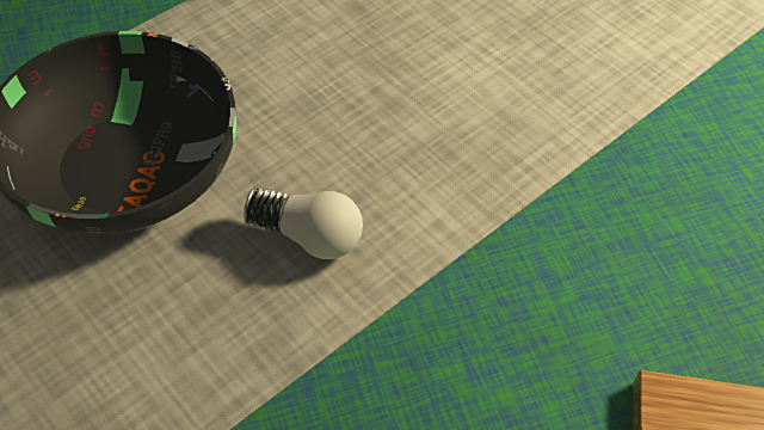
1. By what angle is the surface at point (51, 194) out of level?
Approximately 28°
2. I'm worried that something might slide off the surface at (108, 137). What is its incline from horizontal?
Approximately 0°
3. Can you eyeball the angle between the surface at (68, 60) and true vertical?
Approximately 11°
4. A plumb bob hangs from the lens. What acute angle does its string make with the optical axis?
Approximately 36°
